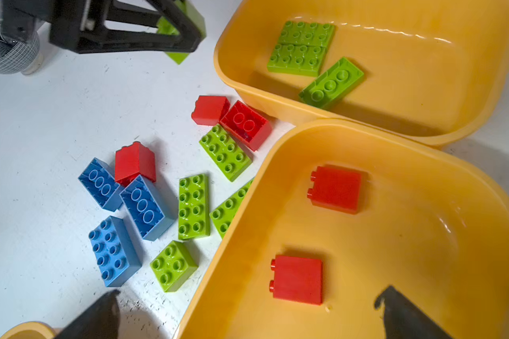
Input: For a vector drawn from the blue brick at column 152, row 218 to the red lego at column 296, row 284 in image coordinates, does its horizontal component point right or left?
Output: Right.
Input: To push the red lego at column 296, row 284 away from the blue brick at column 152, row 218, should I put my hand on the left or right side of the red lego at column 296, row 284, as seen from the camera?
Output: Left.
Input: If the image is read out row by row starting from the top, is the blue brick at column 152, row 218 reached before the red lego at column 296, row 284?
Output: Yes.
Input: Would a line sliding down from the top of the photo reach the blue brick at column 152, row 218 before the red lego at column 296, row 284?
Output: Yes.
